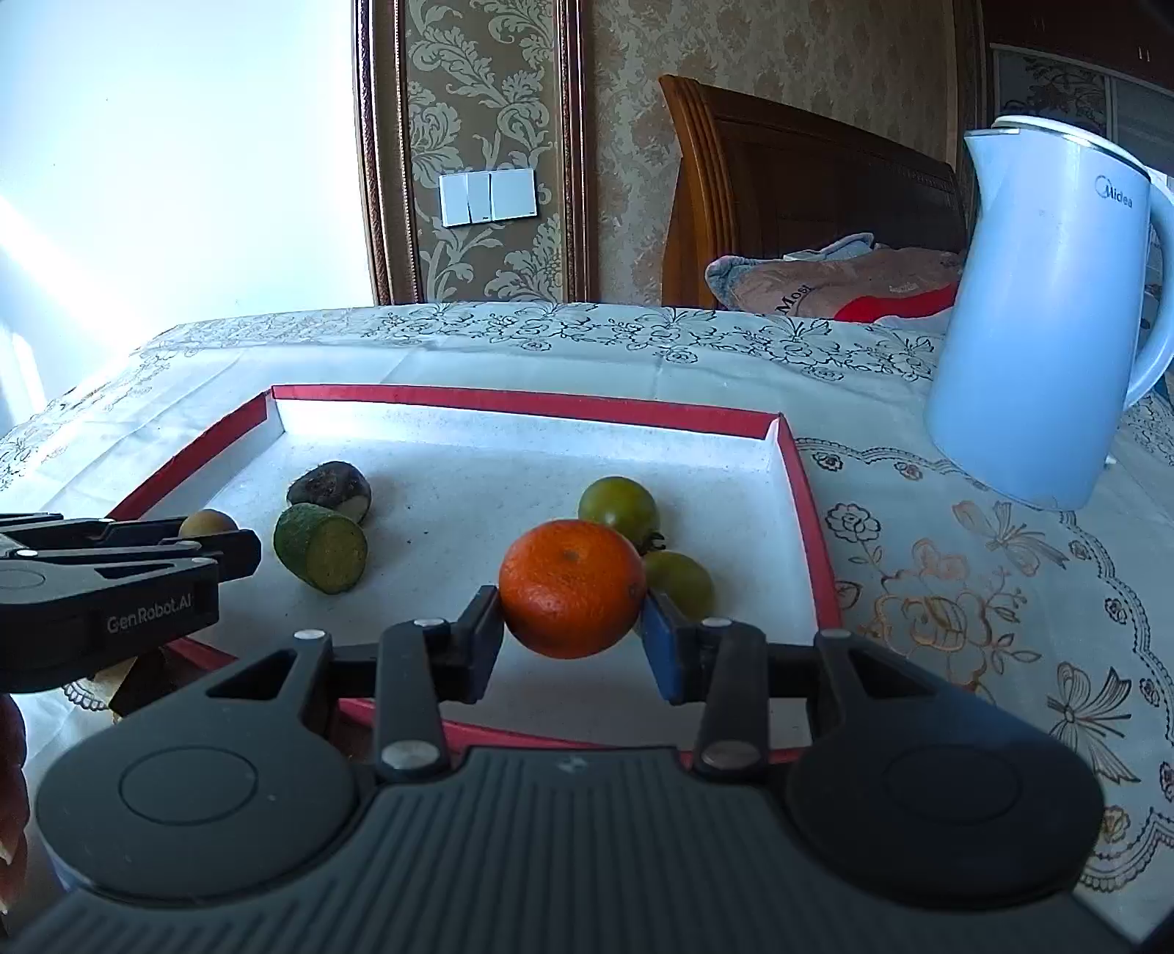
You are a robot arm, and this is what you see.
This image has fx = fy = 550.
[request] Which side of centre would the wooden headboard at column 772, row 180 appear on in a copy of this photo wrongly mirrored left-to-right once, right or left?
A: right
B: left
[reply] B
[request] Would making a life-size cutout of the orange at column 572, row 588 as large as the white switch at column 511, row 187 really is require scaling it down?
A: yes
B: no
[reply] B
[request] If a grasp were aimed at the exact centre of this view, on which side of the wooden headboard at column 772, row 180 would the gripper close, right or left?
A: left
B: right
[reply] A
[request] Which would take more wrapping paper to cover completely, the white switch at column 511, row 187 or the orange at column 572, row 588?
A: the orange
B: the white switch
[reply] B
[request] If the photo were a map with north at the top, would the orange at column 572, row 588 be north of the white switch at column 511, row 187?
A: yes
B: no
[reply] B
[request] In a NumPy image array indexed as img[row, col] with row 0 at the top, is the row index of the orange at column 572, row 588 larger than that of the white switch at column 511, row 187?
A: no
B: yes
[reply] B
